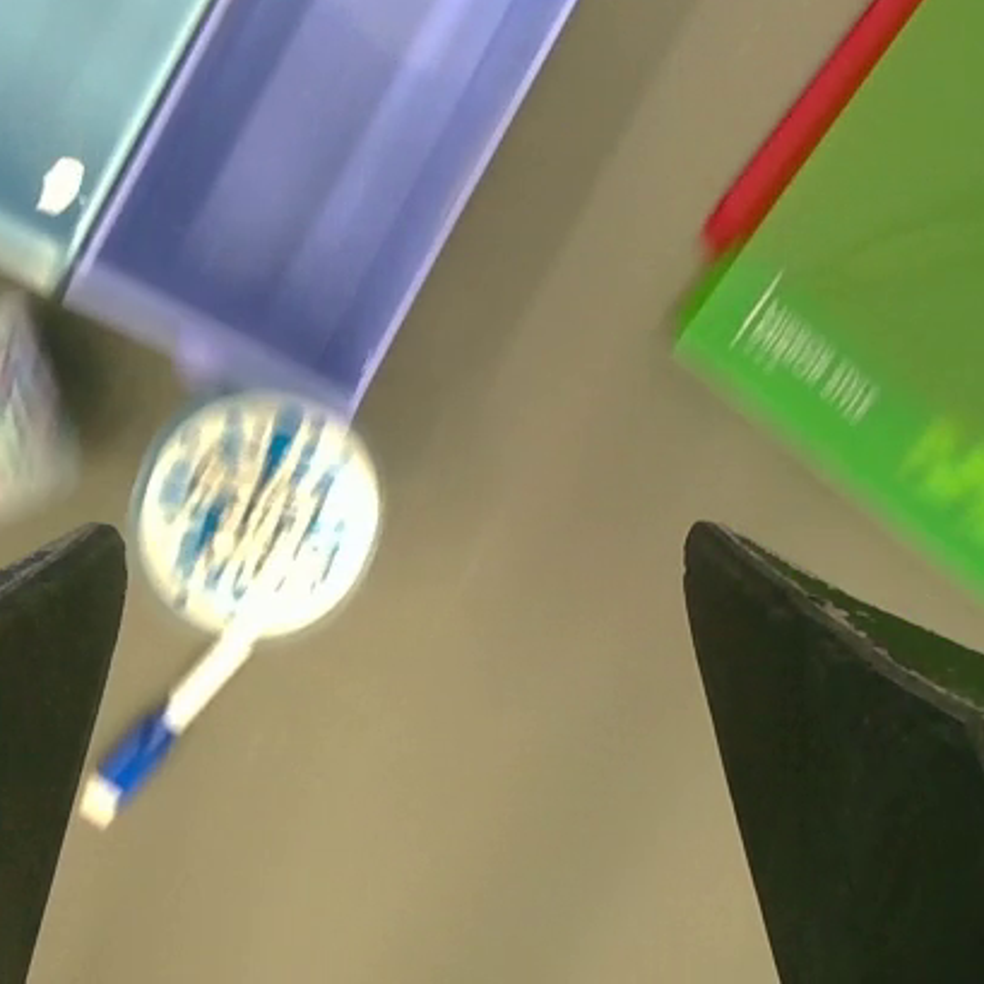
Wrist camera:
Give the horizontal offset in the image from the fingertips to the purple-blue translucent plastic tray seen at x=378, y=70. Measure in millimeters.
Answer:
My estimate is 10mm to the left.
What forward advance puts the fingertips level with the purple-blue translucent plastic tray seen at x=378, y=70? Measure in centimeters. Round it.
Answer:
19cm in the pointing direction.
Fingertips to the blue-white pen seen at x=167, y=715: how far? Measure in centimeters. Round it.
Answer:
roughly 20cm
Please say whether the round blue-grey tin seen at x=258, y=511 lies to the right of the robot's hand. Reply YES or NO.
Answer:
NO
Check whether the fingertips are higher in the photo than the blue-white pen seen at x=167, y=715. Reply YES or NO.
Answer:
YES.
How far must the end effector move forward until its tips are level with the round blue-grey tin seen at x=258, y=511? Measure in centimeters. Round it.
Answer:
5cm.
